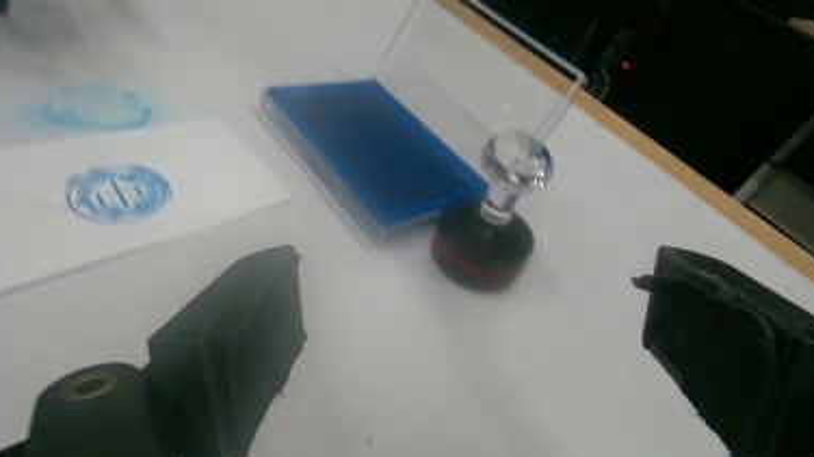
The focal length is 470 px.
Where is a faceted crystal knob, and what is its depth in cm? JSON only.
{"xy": [518, 165], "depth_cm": 21.3}
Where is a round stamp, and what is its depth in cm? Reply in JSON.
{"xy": [117, 193], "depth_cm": 22.2}
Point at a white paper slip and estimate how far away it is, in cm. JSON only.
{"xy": [87, 198], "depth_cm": 21.4}
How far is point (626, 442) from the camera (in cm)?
21.2
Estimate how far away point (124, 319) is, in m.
0.18
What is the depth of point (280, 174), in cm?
26.6
